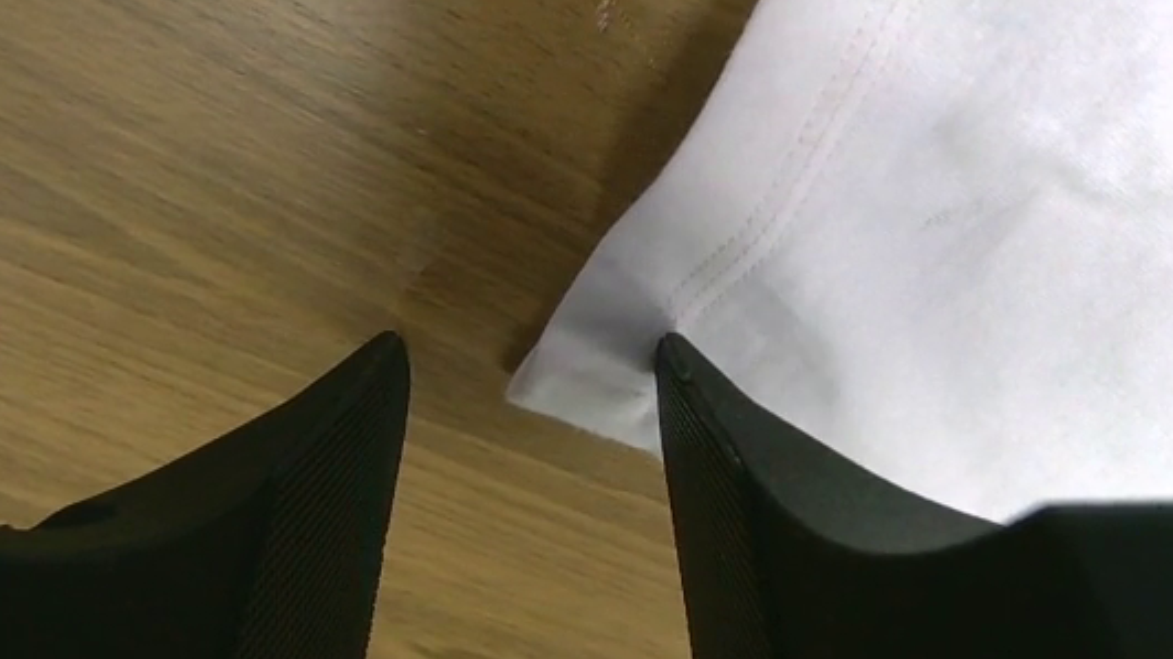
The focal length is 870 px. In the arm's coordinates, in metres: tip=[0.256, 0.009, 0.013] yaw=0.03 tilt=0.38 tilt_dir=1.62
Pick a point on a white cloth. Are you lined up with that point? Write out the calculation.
White cloth: pixel (951, 219)
Where the gripper would land: (527, 346)
Gap right in the image: about 0.068 m
Gap up in the image: about 0.026 m
Image right, in the arm's axes = (cos(yaw), sin(yaw)) = (cos(0.03), sin(0.03)) = (1.000, 0.030)
Image up, in the arm's axes = (-sin(yaw), cos(yaw)) = (-0.030, 1.000)
Move = gap right * image right + gap up * image up = 0.068 * (1.000, 0.030) + 0.026 * (-0.030, 1.000) = (0.067, 0.028) m
Goal = tip + move = (0.256, 0.009) + (0.067, 0.028) = (0.323, 0.037) m
Length of the move = sqrt(0.067^2 + 0.028^2) = 0.073 m
Lined up (within 0.02 m)? 0.073 >= 0.02, so no
